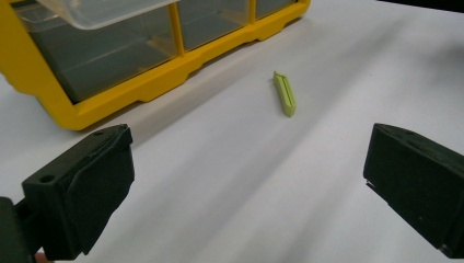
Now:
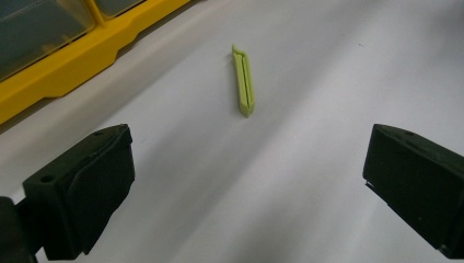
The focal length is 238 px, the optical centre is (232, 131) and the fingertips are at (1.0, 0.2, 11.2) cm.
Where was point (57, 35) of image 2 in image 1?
[148, 61]
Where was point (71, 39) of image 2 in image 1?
[159, 63]
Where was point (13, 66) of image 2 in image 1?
[118, 79]
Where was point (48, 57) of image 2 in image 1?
[142, 74]
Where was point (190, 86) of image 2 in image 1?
[244, 97]
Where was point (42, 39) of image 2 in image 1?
[138, 63]
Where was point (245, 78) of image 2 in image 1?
[286, 90]
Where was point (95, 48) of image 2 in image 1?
[175, 69]
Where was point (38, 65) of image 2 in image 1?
[135, 79]
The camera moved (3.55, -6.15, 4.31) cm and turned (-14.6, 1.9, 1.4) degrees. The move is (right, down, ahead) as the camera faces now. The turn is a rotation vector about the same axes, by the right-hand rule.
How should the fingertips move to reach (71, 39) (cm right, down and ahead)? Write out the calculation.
Same point in image 1: (159, 63)
Lens distortion: small
Corrected for the turn = (159, 63) rotated by (14.6, -1.9, -1.4) degrees = (138, -9)
Shift in x = 138 − 71 = 67 px
Pixels from centre = 138 − 232 = -94 px
Depth = (focal length × move right − pixels from centre × move ahead) / shift = (238 × 3.55 − (-94) × 4.31) / 67 = (844.9 − (-405.14)) / 67 = 1250.04 / 67 = 18.7 cm
Right of the camera = (x − centre x) × depth / focal length = (71 − 232) × 18.7 / 238 = -12.6 cm
Down from the camera = (y − centre y) × depth / focal length = (39 − 131) × 18.7 / 238 = -7.2 cm
Offset = (right, down, depth) − fingertips = (-12.6, -7.2, 18.7) − (1.0, 0.2, 11.2) = (-13.6, -7.4, 7.5) cm
Is that point where the fingertips would close? no
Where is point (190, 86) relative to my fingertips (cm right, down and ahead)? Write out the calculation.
Same point in image 1: (244, 97)
Lens distortion: small
Corrected for the turn = (244, 97) rotated by (14.6, -1.9, -1.4) degrees = (235, 31)
Shift in y = 31 − 86 = -55 px
Pixels from centre = 31 − 131 = -100 px
Depth = (focal length × move down − pixels from centre × move ahead) / shift = (238 × (-6.15) − (-100) × 4.31) / (-55) = (-1463.7 − (-431)) / (-55) = -1032.7 / (-55) = 18.8 cm
Right of the camera = (x − centre x) × depth / focal length = (190 − 232) × 18.8 / 238 = -3.3 cm
Down from the camera = (y − centre y) × depth / focal length = (86 − 131) × 18.8 / 238 = -3.6 cm
Offset = (right, down, depth) − fingertips = (-3.3, -3.6, 18.8) − (1.0, 0.2, 11.2) = (-4.3, -3.8, 7.6) cm
Is that point where the fingertips would close? no
